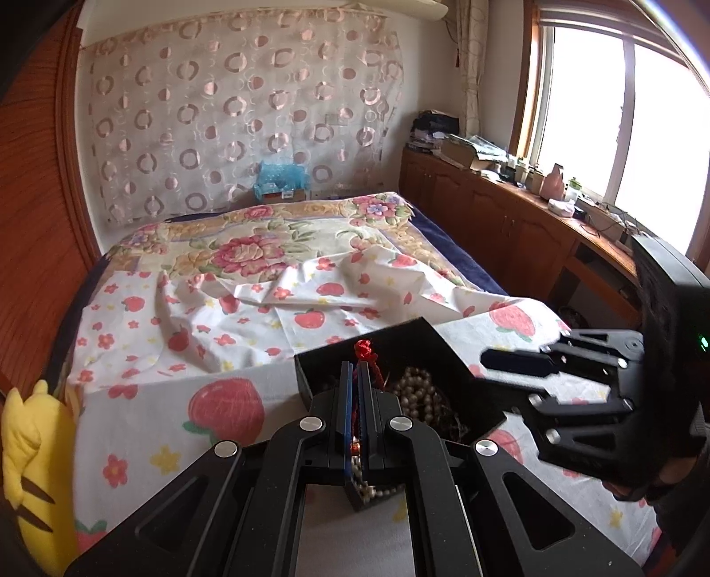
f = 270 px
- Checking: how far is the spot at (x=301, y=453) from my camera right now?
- 2.6 inches
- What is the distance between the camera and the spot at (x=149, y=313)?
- 24.4 inches
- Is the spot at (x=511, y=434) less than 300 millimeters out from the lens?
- Yes
